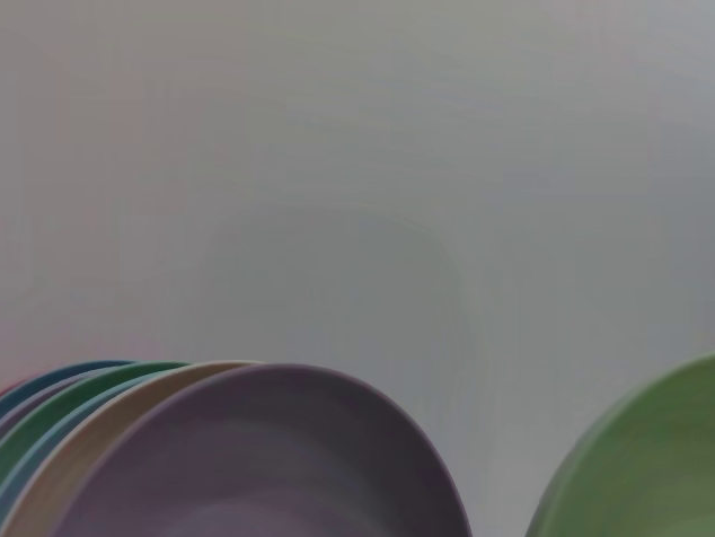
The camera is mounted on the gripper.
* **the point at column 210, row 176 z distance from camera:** 472 millimetres
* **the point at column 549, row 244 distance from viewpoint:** 551 millimetres
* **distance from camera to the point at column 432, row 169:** 529 millimetres
